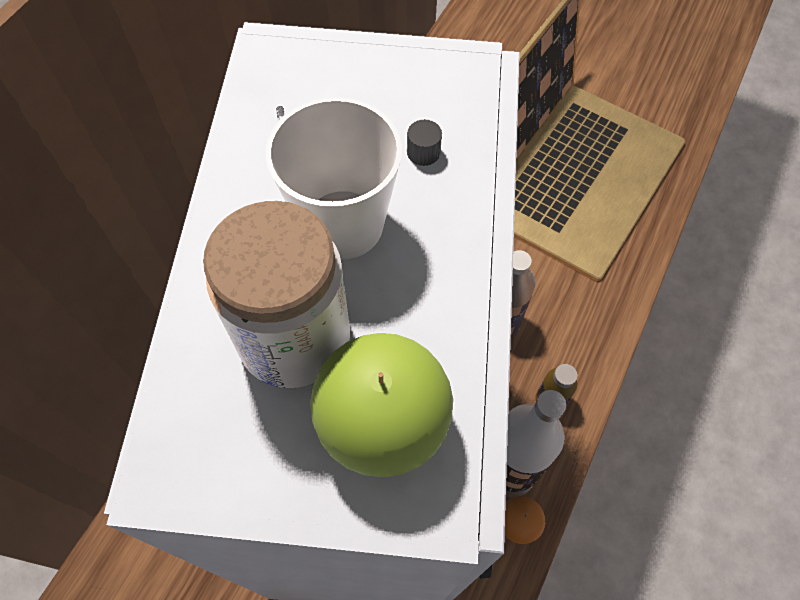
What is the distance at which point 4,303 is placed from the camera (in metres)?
1.012

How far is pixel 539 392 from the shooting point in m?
1.026

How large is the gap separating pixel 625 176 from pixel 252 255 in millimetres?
1003

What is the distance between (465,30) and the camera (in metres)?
1.395

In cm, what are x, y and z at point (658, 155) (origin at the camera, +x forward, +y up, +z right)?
(124.7, 25.4, 45.5)

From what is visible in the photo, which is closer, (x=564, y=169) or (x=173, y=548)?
(x=173, y=548)

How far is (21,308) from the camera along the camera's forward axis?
1.049 meters

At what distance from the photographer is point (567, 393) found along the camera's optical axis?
97.6cm

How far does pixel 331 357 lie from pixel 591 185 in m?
0.934

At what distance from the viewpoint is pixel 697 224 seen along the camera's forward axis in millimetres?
2179

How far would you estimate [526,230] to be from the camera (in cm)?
117.5

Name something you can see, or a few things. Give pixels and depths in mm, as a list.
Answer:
- laptop [579,156]: 1243 mm
- jar [278,290]: 349 mm

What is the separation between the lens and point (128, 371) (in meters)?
1.410

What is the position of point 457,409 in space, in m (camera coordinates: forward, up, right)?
(0.435, -0.067, 0.035)

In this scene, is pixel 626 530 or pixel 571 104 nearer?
pixel 571 104

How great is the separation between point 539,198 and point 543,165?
0.231ft

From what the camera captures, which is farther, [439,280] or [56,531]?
[56,531]

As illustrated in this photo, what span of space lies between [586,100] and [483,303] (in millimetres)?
957
